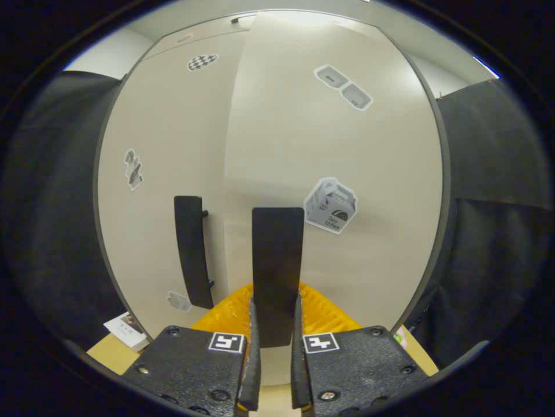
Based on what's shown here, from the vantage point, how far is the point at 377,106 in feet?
0.503

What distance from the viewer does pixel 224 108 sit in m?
0.180

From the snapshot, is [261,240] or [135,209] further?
[135,209]

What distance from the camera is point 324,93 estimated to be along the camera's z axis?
142 millimetres

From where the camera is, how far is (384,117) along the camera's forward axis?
154 mm

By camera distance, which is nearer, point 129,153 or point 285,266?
point 285,266

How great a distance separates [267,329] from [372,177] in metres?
0.178

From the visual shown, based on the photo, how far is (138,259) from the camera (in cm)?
20.8

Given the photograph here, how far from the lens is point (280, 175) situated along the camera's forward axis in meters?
0.166

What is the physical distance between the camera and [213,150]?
0.610 feet

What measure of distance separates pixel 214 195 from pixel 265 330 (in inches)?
6.17

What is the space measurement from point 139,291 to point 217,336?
282mm

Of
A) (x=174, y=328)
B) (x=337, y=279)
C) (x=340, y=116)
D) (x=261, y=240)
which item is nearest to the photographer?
(x=174, y=328)

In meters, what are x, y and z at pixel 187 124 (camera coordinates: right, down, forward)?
(-0.107, -0.114, 0.182)

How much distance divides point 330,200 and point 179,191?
0.165m

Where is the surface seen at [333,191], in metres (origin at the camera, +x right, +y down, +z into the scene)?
(0.053, -0.018, 0.170)

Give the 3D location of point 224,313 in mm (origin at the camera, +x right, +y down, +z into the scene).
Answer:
(-31, 70, 89)

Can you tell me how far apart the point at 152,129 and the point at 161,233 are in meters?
0.157

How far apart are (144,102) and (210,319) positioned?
315 millimetres

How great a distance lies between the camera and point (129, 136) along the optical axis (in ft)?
0.600

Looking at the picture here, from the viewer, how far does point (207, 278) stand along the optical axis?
0.570ft

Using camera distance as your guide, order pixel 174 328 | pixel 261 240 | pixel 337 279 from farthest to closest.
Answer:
1. pixel 337 279
2. pixel 261 240
3. pixel 174 328
